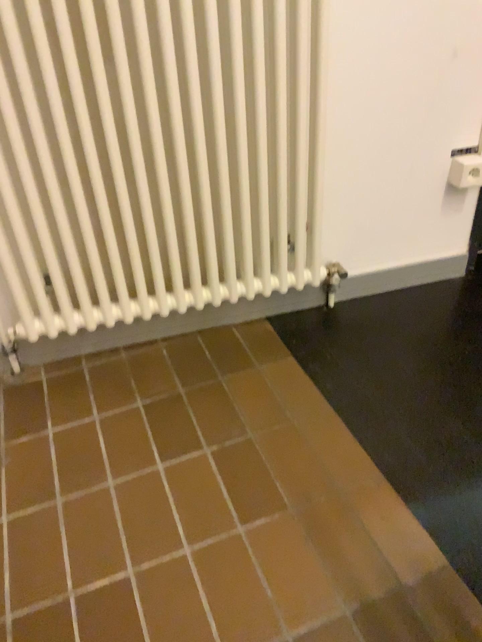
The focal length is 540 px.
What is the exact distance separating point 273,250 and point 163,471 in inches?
23.5

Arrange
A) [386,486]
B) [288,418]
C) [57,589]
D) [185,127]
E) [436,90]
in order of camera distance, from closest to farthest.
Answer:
[57,589] → [386,486] → [185,127] → [288,418] → [436,90]

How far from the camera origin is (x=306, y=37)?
1095 mm

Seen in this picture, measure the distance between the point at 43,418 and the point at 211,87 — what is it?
841 millimetres

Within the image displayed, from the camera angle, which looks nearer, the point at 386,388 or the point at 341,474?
the point at 341,474

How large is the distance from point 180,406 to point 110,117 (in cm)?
65

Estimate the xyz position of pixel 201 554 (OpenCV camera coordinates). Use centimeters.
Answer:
(-7, 43, 96)

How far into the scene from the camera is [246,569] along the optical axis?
0.93 m

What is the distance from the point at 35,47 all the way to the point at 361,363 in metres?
1.00

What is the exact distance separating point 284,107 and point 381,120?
317mm

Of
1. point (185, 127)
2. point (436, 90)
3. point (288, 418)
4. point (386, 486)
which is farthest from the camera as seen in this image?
point (436, 90)

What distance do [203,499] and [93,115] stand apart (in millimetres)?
799

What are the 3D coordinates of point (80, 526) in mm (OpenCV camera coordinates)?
(-305, 407, 1029)

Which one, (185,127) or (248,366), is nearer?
(185,127)

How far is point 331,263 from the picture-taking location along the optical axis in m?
1.51

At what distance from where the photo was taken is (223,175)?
120 cm

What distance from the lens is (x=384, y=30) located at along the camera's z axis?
1.23 m

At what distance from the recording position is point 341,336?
1467mm

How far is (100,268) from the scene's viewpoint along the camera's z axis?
4.29 ft

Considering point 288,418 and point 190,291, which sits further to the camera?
point 190,291

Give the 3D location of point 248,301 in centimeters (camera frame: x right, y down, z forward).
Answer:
(2, -4, 145)

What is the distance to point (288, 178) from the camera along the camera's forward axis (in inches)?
50.4

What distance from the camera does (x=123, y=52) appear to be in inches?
40.9
